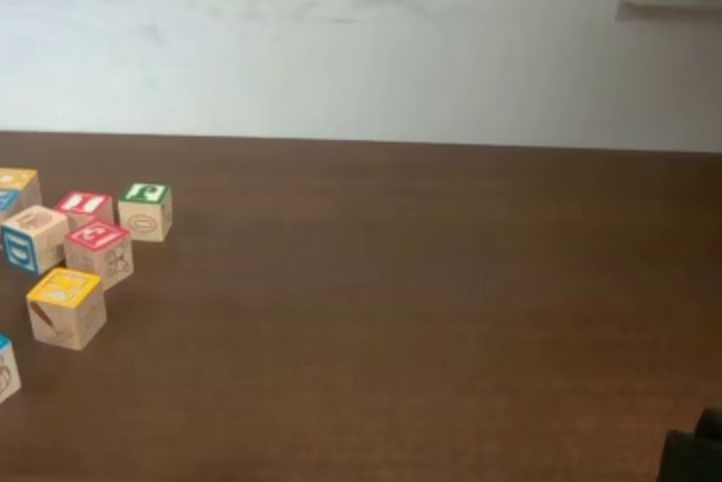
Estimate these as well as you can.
Check whether the width of the green-faced cube at (145, 205) is under 8.5cm. Yes
what is distance of the red-faced cube at (101, 253) to the camera
Answer in cm. Its depth is about 39.3cm.
Distance of the green-faced cube at (145, 205) relative to the red-faced cube at (101, 253), in cm? Somewhere around 6.0cm.
